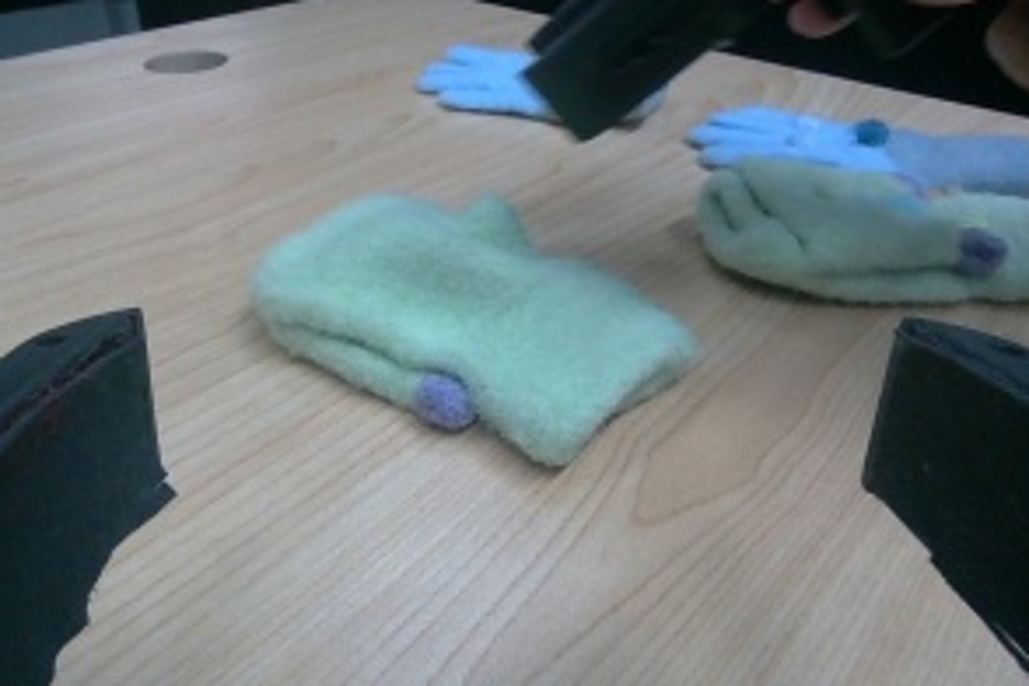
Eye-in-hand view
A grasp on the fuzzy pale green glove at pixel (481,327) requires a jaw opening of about 0.105 m.
